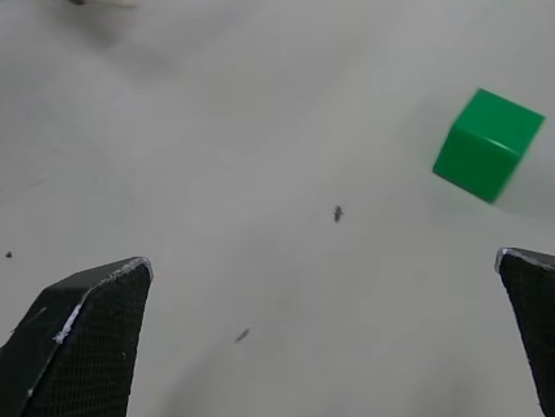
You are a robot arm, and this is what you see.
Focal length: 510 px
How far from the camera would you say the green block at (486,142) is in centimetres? 20.0 cm
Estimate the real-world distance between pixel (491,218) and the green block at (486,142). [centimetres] 3.2 cm
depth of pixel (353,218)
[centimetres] 20.4 cm
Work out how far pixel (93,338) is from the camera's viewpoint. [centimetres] 7.3 cm
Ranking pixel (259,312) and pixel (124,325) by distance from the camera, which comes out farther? pixel (259,312)
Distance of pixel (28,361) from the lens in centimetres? 6.1 cm
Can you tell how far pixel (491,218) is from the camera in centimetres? 21.0 cm
